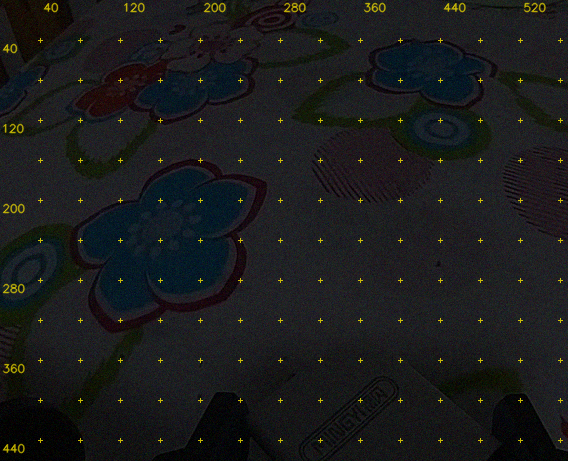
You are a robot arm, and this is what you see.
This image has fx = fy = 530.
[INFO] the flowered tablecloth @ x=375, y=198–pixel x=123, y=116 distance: 0.162 meters
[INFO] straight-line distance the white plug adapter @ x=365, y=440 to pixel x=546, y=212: 0.143 meters
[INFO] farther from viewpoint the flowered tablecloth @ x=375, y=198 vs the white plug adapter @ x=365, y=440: The flowered tablecloth
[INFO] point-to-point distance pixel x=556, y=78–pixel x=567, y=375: 0.203 meters
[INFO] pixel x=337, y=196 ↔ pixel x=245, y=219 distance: 0.039 meters
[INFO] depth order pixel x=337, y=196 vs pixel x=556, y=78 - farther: Pixel x=556, y=78
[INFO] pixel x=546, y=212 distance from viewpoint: 0.200 meters
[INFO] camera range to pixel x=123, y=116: 0.294 meters
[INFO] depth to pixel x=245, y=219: 0.217 meters
